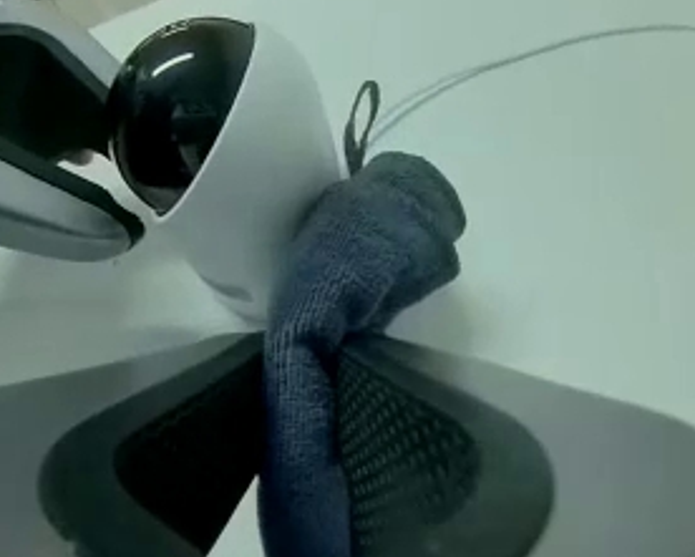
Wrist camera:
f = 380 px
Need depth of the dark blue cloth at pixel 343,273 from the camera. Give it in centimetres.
10 cm.
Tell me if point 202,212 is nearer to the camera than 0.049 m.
Nope.
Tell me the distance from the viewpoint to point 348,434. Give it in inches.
4 in.
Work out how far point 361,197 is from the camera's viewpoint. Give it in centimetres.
11 cm.
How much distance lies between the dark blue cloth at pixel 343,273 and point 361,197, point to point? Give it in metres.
0.02 m.
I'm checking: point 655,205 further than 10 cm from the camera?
Yep.
